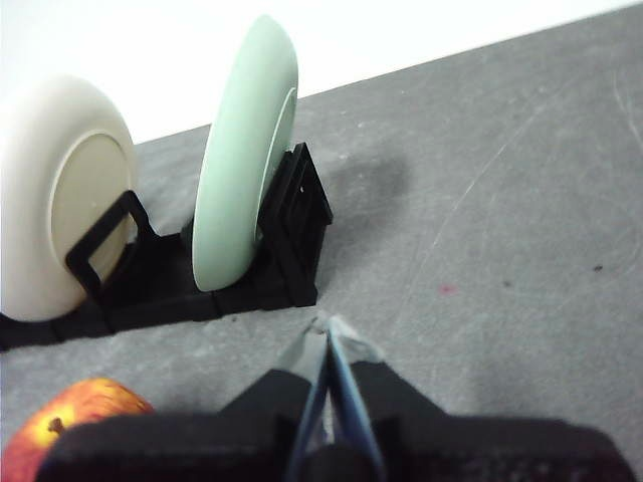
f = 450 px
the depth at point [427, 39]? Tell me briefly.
Point [427, 39] sits about 26.7 in away.
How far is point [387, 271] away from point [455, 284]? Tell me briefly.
~2.1 in
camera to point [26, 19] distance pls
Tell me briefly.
Estimated at 28.3 in.
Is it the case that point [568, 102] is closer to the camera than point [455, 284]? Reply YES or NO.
NO
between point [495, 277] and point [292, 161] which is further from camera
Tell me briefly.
Point [292, 161].
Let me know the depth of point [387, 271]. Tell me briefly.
The camera is 13.0 in from point [387, 271].
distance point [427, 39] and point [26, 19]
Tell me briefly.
Roughly 24.9 in in a straight line.
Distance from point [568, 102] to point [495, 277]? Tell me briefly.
I get 10.1 in.
